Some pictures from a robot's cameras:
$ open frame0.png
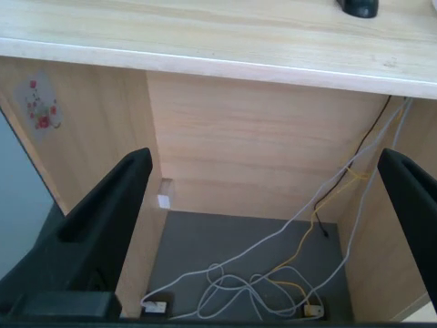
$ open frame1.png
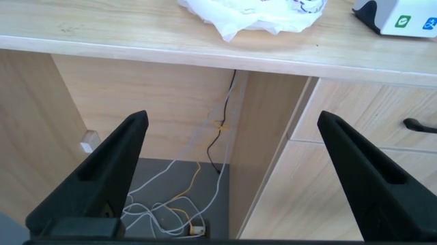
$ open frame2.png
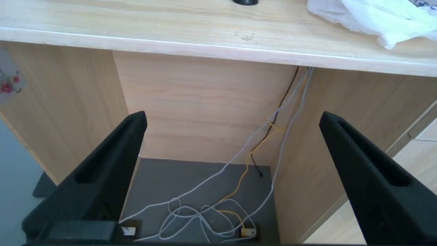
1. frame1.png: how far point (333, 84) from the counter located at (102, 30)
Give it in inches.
12.0
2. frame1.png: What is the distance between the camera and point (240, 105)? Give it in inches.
37.7
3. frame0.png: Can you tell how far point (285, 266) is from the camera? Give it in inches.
45.1
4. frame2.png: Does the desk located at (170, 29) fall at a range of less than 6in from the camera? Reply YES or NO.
NO
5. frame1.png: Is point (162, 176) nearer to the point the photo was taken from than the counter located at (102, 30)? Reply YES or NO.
NO
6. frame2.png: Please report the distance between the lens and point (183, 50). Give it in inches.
11.2
